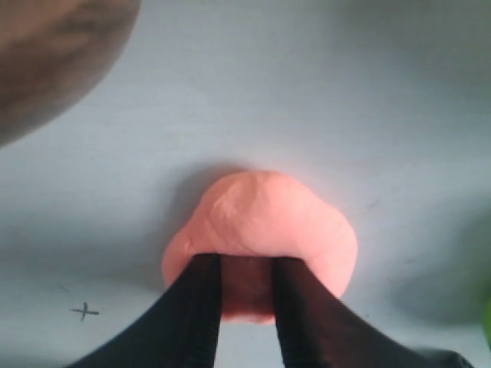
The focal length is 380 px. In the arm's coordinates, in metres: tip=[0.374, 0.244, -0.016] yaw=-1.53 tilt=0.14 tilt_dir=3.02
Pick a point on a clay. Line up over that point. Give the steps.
Clay: pixel (256, 216)
Spot straight below the gripper: (249, 274)
Error right in the image ≈ 0.001 m
Error up in the image ≈ 0.023 m
Image right, in the arm's axes = (cos(yaw), sin(yaw)) = (cos(-1.53), sin(-1.53)) = (0.041, -0.999)
Image up, in the arm's axes = (-sin(yaw), cos(yaw)) = (0.999, 0.041)
Move = error right × image right + error up × image up = 0.001 × (0.041, -0.999) + 0.023 × (0.999, 0.041) = (0.023, 0.000) m
Goal = tip + move = (0.374, 0.244) + (0.023, 0.000) = (0.397, 0.244) m
Distance to move = √(0.023² + 0.000²) = 0.023 m
Lined up before moving (within 0.02 m)? 0.023 ≥ 0.02, so no
